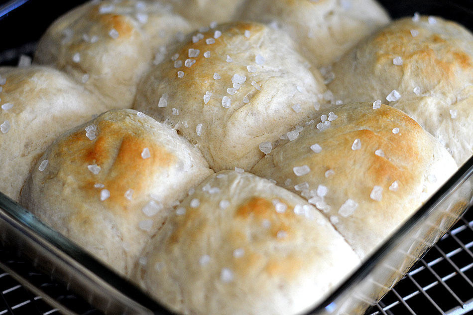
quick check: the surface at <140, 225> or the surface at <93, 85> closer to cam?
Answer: surface at <140, 225>
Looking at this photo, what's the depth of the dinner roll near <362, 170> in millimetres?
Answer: 249
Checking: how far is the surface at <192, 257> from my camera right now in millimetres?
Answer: 230
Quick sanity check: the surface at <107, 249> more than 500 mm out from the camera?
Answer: No
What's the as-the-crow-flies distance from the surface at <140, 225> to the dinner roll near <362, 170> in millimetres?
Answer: 83
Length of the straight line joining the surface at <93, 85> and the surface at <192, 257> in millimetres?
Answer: 116
